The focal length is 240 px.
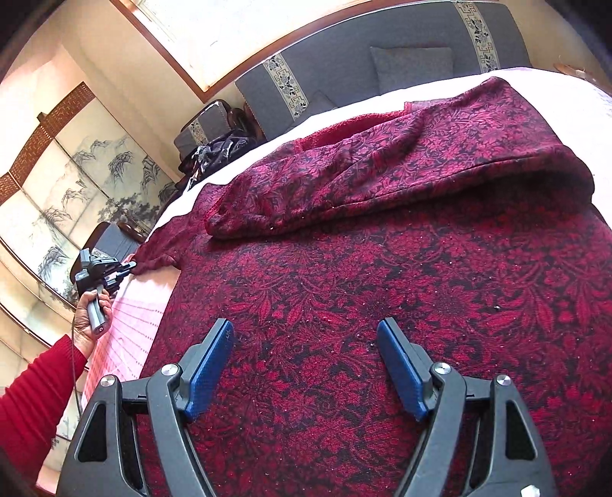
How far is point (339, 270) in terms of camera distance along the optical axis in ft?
0.468

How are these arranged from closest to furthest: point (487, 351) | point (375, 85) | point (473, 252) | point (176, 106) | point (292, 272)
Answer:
1. point (487, 351)
2. point (473, 252)
3. point (292, 272)
4. point (375, 85)
5. point (176, 106)

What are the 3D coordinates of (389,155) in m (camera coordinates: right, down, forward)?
(0.071, -0.088, 0.176)

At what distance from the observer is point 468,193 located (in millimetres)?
121

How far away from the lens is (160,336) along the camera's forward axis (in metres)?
0.216

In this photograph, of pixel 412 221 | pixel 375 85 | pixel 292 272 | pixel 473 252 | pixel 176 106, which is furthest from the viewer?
pixel 176 106

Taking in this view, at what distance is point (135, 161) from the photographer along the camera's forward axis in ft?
4.593

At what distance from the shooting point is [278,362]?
0.123m

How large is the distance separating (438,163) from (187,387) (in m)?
0.197

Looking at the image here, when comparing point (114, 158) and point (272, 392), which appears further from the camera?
point (114, 158)

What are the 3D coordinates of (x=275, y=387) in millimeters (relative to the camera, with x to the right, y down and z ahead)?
(-16, 70, 113)

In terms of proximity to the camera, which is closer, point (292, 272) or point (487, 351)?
point (487, 351)

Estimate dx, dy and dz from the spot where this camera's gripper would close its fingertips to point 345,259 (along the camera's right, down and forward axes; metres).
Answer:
(0.024, -0.036, 0.017)

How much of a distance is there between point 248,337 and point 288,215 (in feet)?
0.349

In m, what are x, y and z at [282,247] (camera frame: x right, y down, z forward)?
(-0.018, -0.009, 0.188)

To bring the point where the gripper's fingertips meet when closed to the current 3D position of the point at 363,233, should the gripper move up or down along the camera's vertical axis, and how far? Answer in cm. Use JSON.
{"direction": "up", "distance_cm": 5.3}

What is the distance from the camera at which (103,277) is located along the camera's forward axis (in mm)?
392

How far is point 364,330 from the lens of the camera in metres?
0.112

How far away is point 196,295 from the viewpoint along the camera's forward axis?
0.702 feet

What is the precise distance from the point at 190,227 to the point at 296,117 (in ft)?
3.411

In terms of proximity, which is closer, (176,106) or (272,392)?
(272,392)

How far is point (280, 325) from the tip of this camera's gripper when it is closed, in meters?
0.019

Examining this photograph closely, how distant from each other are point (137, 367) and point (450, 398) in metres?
0.340

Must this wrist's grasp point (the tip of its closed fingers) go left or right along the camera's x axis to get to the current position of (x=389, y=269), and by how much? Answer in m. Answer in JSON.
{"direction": "right", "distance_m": 0.046}

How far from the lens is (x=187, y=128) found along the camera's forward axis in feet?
4.189

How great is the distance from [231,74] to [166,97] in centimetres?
56.2

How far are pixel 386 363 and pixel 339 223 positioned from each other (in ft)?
0.351
